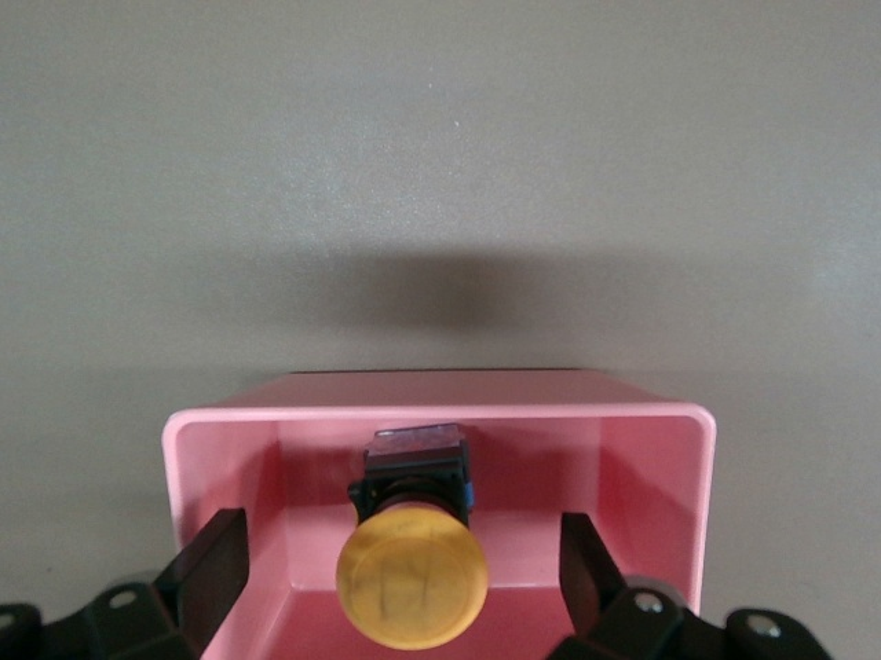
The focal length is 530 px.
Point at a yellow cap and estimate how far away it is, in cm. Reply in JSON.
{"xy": [410, 567], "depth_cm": 12.8}
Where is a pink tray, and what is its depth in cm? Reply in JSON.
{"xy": [565, 440], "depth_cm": 20.7}
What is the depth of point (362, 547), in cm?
12.8
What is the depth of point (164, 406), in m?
0.20
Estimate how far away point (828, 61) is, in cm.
18.9
